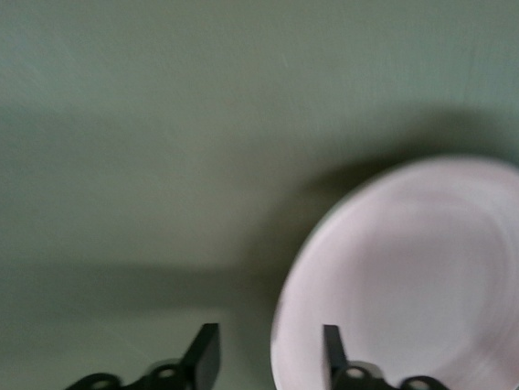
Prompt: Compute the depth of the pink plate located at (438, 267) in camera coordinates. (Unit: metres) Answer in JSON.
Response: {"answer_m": 0.218}

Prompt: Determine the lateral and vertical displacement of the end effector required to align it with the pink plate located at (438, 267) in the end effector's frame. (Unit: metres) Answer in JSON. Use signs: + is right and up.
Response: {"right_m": 0.101, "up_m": 0.030}

